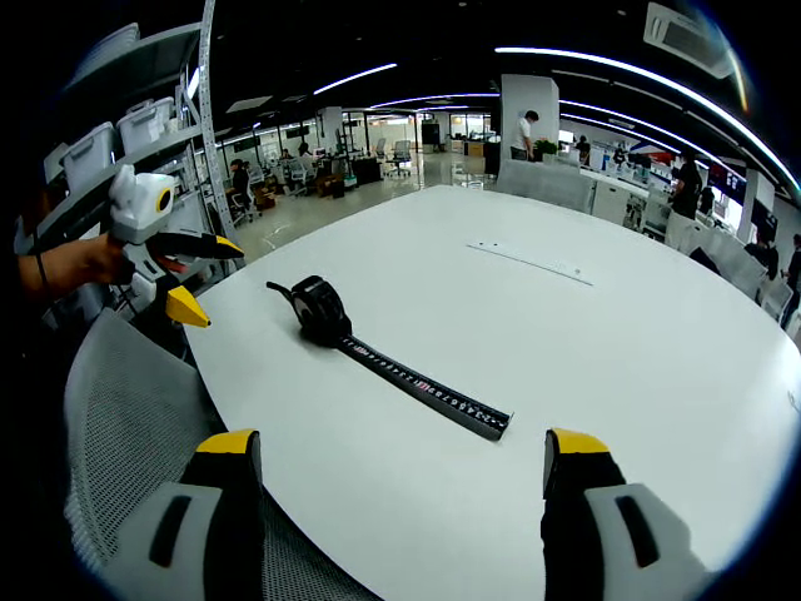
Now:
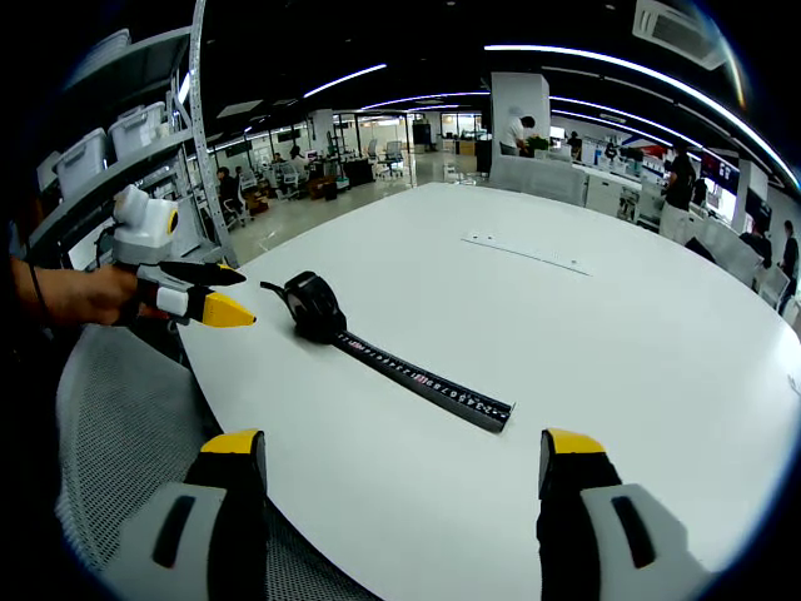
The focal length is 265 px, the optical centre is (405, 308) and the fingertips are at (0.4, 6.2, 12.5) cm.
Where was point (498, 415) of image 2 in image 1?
[497, 424]
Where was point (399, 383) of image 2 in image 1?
[402, 389]
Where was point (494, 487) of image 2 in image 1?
[491, 493]
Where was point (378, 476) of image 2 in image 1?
[378, 479]
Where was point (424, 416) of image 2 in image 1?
[425, 422]
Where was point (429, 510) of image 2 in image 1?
[427, 512]
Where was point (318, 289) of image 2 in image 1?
[325, 295]
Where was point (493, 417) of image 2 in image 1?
[492, 426]
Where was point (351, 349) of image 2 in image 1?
[355, 354]
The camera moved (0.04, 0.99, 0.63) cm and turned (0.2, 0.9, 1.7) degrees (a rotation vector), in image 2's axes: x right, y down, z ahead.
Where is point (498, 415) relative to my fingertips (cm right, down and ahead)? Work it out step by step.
Same point in image 1: (497, 424)
Lens distortion: too large to triangulate
Estimated depth ≈ 23.0 cm
Right of the camera ≈ 9.1 cm
Down from the camera ≈ 10.3 cm
Offset = (right, down, depth) − fingertips = (9.1, 10.3, 23.0) − (0.4, 6.2, 12.5) = (8.7, 4.1, 10.5) cm
Between the fingers? no
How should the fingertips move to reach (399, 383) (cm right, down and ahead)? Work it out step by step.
Same point in image 1: (402, 389)
Lens distortion: small
Without the rotation = (402, 389) rotated by (-0.2, -0.9, -1.7) degrees = (400, 390)
Disparity in y = 390 − 383 = 7 px, too small to triangulate
Estimated depth ≈ 28.6 cm
Right of the camera ≈ -0.6 cm
Down from the camera ≈ 8.4 cm
Offset = (right, down, depth) − fingertips = (-0.6, 8.4, 28.6) − (0.4, 6.2, 12.5) = (-1.0, 2.2, 16.1) cm
Between the fingers? no
